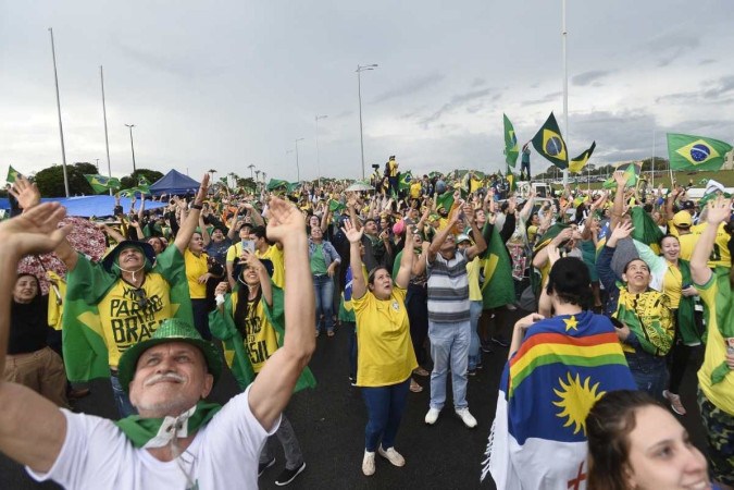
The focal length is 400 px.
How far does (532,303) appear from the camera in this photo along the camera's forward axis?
5.38 meters

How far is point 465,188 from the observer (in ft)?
38.0

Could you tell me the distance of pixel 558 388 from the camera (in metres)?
2.16

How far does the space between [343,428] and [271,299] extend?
5.42ft

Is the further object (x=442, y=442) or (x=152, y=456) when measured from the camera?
(x=442, y=442)

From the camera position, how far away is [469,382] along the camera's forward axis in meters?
4.84

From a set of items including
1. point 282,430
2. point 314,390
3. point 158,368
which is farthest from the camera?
point 314,390

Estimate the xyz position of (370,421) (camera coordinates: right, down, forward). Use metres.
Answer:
(0.03, 1.48, 3.38)

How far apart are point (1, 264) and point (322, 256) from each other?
16.7 feet

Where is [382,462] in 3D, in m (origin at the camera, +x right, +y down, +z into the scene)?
(0.13, 1.89, 3.53)

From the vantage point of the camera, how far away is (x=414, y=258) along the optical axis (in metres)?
4.43

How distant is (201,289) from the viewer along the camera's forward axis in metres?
5.38

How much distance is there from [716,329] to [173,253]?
4.07m

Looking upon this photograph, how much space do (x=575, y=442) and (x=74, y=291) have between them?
3.59 m

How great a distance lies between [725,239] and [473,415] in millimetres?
3738

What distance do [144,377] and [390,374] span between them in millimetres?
2055

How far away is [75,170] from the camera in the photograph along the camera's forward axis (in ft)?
147

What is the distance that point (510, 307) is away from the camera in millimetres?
6590

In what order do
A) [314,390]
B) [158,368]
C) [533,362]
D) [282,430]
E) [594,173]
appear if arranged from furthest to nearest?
[594,173] → [314,390] → [282,430] → [533,362] → [158,368]

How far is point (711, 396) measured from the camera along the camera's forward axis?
256 cm

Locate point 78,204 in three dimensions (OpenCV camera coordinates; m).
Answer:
(-9.99, -1.41, 14.02)

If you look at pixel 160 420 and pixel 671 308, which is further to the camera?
pixel 671 308
